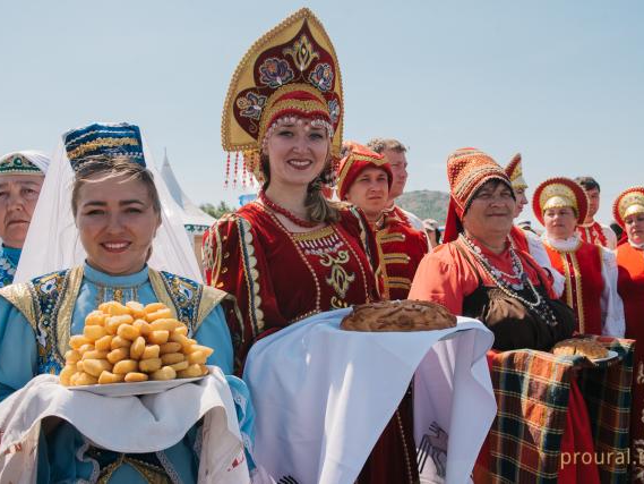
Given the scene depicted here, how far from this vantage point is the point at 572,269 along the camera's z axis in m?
5.04

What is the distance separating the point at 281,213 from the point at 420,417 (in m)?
1.13

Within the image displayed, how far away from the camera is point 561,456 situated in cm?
290

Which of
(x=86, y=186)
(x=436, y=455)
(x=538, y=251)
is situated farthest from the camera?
(x=538, y=251)

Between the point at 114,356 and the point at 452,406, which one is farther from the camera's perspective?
the point at 452,406

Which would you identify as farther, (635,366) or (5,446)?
(635,366)

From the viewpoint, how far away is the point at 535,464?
266 cm

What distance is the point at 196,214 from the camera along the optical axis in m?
15.1

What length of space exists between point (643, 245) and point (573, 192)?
73 centimetres

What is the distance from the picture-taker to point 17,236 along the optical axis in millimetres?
3292

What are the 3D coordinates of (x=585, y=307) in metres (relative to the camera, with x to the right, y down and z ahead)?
(2.17, 0.54, 4.93)

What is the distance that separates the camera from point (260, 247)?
2.67 metres

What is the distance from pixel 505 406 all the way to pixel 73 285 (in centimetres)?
200

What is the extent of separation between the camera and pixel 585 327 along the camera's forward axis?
4.86 metres

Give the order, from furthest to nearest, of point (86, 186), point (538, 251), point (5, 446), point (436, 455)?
point (538, 251)
point (436, 455)
point (86, 186)
point (5, 446)

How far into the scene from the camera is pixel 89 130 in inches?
89.2

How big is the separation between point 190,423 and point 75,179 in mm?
1033

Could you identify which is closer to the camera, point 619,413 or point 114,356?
point 114,356

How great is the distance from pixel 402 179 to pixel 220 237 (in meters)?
2.92

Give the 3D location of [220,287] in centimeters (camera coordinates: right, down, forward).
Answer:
(-44, 19, 259)

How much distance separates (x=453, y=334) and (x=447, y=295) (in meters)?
0.64

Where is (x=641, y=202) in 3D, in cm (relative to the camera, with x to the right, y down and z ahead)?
(276, -34, 518)

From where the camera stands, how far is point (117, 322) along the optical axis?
1.70 metres
